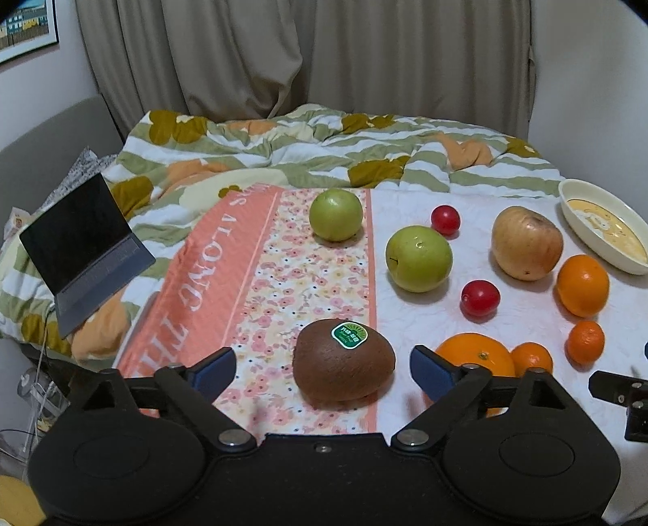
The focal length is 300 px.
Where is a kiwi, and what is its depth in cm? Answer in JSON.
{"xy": [331, 371], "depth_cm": 16.5}
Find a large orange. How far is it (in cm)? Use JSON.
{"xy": [466, 347], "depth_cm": 15.7}
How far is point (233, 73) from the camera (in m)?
1.051
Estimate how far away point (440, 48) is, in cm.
98.3
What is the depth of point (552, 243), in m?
0.200
